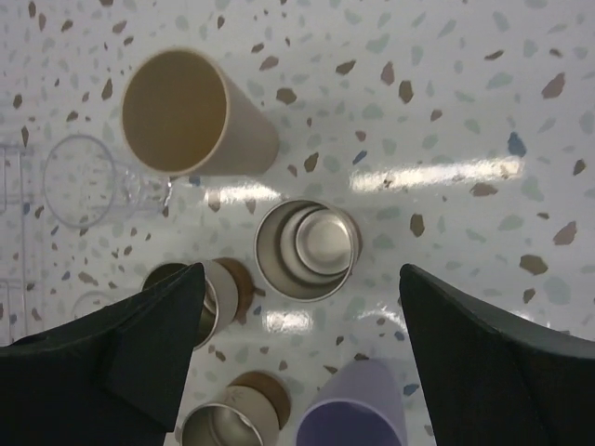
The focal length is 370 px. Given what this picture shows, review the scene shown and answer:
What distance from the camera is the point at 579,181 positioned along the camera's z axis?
28.9 centimetres

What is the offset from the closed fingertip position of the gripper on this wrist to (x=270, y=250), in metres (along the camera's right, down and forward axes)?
(-0.027, 0.000, 0.146)

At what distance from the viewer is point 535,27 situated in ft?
0.964

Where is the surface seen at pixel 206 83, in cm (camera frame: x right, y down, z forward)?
(-7.4, -11.1, 27.7)

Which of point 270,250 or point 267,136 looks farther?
point 267,136

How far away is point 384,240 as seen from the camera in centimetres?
33.4

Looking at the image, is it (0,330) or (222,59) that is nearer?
(222,59)

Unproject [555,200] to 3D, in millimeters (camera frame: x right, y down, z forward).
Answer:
(204, -23, 294)

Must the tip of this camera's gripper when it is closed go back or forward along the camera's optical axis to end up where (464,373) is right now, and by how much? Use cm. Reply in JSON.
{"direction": "back", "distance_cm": 6.2}

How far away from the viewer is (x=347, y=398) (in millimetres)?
240

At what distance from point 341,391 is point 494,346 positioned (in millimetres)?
199

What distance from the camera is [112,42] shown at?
16.19 inches

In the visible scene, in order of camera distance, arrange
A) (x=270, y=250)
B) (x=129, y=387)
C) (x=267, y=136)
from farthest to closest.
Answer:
(x=267, y=136), (x=270, y=250), (x=129, y=387)

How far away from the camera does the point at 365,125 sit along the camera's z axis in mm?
335

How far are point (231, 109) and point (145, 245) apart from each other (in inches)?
9.36

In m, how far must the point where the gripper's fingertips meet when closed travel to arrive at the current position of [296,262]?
0.190

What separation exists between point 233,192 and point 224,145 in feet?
0.442

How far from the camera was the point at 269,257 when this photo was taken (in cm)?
29.2

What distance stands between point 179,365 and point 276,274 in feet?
0.575

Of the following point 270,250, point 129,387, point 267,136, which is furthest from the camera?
point 267,136

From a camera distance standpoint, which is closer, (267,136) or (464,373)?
(464,373)

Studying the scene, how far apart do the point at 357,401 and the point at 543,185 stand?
22.7cm

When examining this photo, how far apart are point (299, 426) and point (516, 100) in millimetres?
306

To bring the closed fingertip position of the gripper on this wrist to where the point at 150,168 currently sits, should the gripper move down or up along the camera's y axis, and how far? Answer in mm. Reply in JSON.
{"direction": "up", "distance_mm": 59}

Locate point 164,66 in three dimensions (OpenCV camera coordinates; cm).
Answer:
(-9.9, -11.4, 25.6)

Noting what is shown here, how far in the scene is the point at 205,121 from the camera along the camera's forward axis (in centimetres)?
32.8

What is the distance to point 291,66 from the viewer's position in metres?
0.353
